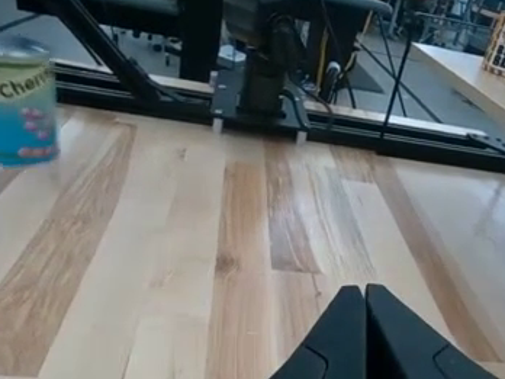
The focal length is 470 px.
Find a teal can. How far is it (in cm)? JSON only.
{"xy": [6, 60], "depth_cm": 38.9}
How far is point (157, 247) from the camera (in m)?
0.365
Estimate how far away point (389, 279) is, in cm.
39.3
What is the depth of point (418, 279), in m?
0.401
